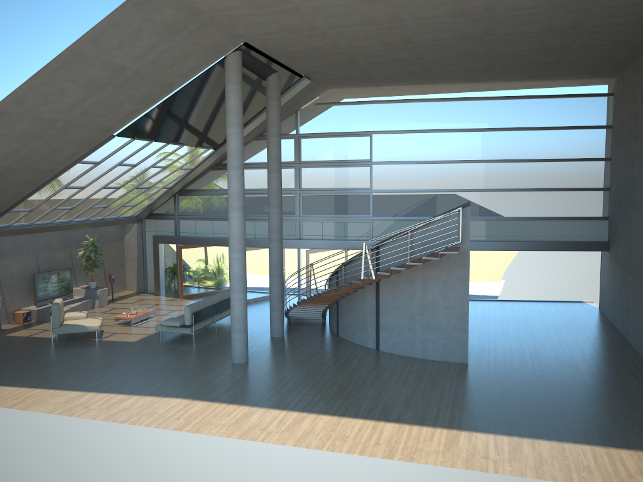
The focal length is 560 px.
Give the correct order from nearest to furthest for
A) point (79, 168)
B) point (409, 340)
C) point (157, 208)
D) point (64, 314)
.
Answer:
point (409, 340)
point (79, 168)
point (64, 314)
point (157, 208)

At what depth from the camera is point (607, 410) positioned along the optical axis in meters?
9.82

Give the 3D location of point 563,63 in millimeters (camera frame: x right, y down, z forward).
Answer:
(6278, -4601, 14442)

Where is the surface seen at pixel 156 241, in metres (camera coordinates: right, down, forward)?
(-6.17, 0.04, 20.76)

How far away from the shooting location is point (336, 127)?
710 inches

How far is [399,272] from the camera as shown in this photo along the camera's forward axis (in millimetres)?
12779

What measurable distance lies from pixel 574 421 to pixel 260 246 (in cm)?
1177

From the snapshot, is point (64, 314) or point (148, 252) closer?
point (64, 314)

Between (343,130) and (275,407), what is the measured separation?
409 inches

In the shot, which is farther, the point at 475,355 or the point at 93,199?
the point at 93,199

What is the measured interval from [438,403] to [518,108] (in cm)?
1059

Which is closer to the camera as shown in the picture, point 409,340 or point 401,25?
point 401,25

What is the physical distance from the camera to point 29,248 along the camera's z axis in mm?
17417

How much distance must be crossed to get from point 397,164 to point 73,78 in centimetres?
1033

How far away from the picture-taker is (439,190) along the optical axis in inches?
690

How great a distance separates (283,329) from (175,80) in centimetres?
690

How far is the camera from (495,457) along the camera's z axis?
321 inches

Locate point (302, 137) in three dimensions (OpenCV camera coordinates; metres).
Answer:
(-0.61, -3.40, 18.33)

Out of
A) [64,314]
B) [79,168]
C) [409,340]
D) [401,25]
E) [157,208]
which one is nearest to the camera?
[401,25]

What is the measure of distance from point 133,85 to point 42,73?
2137 millimetres

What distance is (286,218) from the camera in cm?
1873

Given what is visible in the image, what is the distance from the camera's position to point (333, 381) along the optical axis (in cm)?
1144

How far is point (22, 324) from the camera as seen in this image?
16643mm
